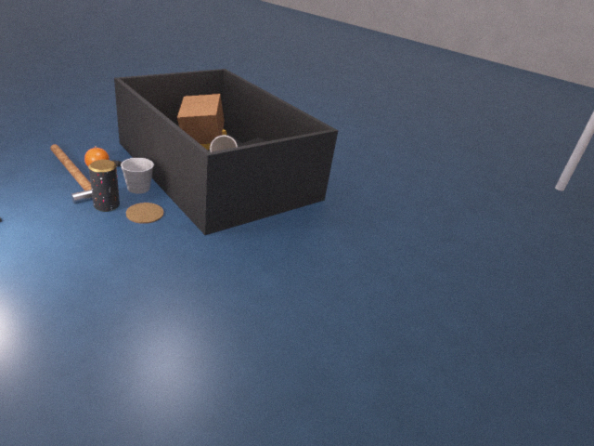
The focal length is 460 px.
Query: What depth would a depth sensor at the camera report for the cup at column 137, row 178 (centimeters)?
Result: The distance between the camera and the cup at column 137, row 178 comes out to 122 cm.
Query: What's the as-the-crow-flies distance from the box at column 201, row 117 to the cup at column 137, row 178 (centimeters)?
Result: Straight-line distance, the box at column 201, row 117 to the cup at column 137, row 178: 29 cm.
Query: the surface at column 244, row 419 vs the box at column 201, row 117, which is further away
Result: For the surface at column 244, row 419 versus the box at column 201, row 117, the deeper object is the box at column 201, row 117.
Query: Determine whether the surface at column 153, row 155 or the surface at column 219, row 70 is closer to the camera.
Result: Depth-wise, of the surface at column 153, row 155 and the surface at column 219, row 70, the nearer is the surface at column 153, row 155.
Query: depth of the surface at column 128, row 146
Measure in centimeters.
Result: The surface at column 128, row 146 appears at a camera distance of 144 cm.
Query: How far does the camera sit from the surface at column 183, row 177 (centimeters)?
Result: Along the camera's viewing axis, the surface at column 183, row 177 is 115 cm out.
